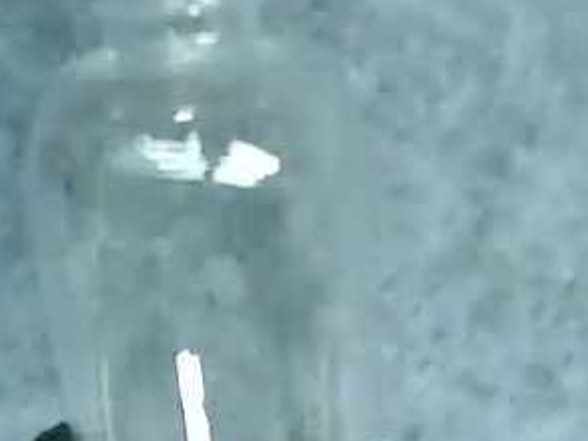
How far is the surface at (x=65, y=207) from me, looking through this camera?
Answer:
12.2 centimetres.
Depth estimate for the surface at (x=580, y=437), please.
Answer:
14.0 centimetres.
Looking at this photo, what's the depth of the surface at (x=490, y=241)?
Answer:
13.0 centimetres.
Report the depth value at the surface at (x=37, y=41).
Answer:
12.1 centimetres.
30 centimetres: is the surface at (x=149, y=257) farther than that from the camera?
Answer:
No.
